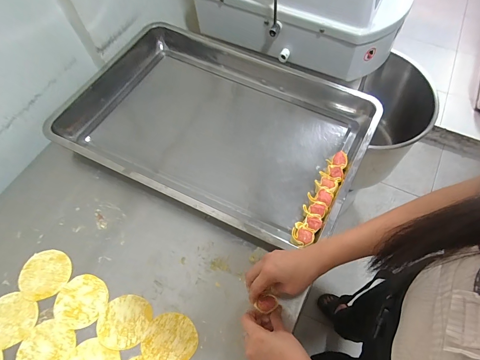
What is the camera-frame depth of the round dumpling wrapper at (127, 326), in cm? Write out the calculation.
Edges: (97, 322), (151, 322)
Real span across the line of sight: about 8.7 cm
Apparent span = 151 - 97 = 54 px
Focal length: about 280 px
Depth = focal length * real span / apparent span = 280 * 8.7 / 54 = 45.1 cm
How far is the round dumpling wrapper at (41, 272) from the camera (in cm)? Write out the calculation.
Edges: (18, 275), (71, 275)
Real span across the line of sight: about 8.9 cm
Apparent span = 71 - 18 = 53 px
Depth = focal length * real span / apparent span = 280 * 8.9 / 53 = 47.0 cm
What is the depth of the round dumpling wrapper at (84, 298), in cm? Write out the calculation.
Edges: (54, 301), (108, 301)
Real span across the line of sight: about 8.8 cm
Apparent span = 108 - 54 = 54 px
Depth = focal length * real span / apparent span = 280 * 8.8 / 54 = 45.6 cm
